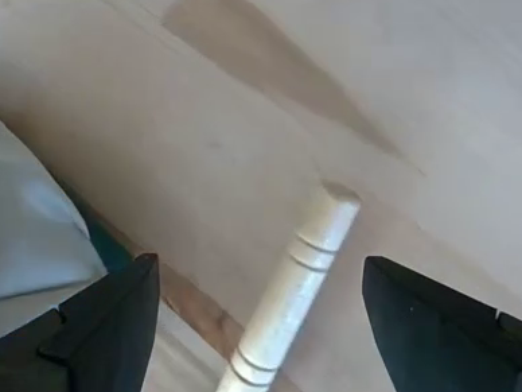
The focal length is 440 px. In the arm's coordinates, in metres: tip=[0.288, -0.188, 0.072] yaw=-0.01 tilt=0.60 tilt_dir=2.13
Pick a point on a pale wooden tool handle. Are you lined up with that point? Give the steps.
Pale wooden tool handle: pixel (291, 301)
Going straight down, the gripper lands at: (298, 278)
Error right in the image ≈ -0.003 m
Error up in the image ≈ -0.008 m
Image right, in the arm's axes = (cos(yaw), sin(yaw)) = (cos(-0.01), sin(-0.01)) = (1.000, -0.010)
Image up, in the arm's axes = (-sin(yaw), cos(yaw)) = (0.010, 1.000)
Move = error right × image right + error up × image up = -0.003 × (1.000, -0.010) + (-0.008) × (0.010, 1.000) = (-0.003, -0.008) m
Goal = tip + move = (0.288, -0.188) + (-0.003, -0.008) = (0.285, -0.196) m
Length of the move = √((-0.003)² + (-0.008)²) = 0.009 m
Lined up (within 0.02 m)? 0.009 < 0.02, so yes
